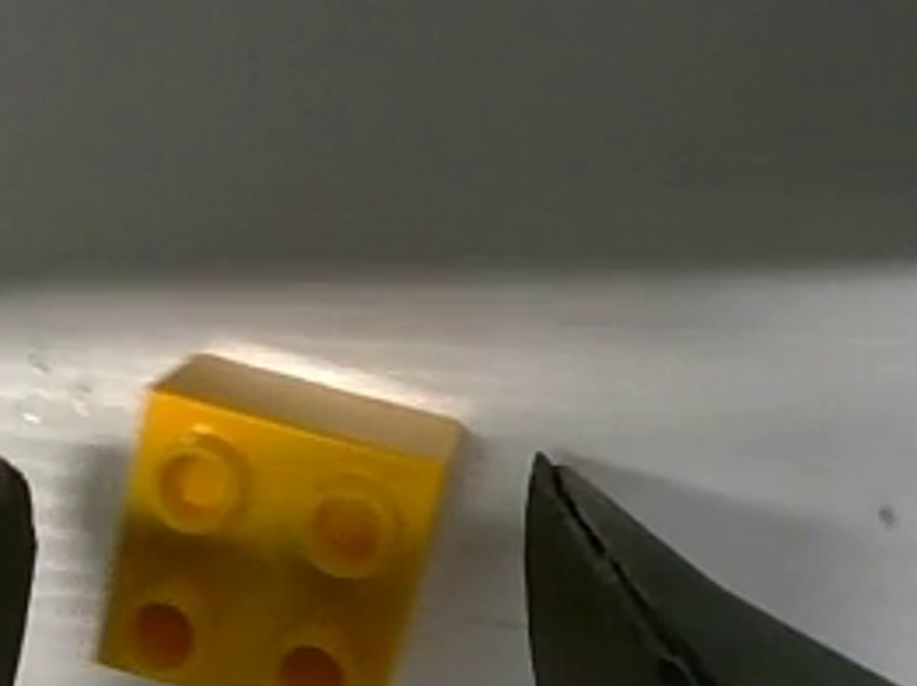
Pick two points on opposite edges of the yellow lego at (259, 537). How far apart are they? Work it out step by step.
Real size ≈ 3.2 cm
Endpoints: (123, 499), (422, 583)
Apparent size = √((422 − 123)² + (583 − 499)²) = 311 px
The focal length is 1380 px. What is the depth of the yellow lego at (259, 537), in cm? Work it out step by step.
Depth = focal length × real size / apparent size = 1380 × 3.2 / 311 = 14.2 cm
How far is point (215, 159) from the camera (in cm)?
15.4
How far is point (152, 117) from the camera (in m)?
0.154
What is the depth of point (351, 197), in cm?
15.2
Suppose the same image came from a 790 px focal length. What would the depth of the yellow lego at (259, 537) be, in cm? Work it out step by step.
Depth = focal length × real size / apparent size = 790 × 3.2 / 311 = 8.1 cm
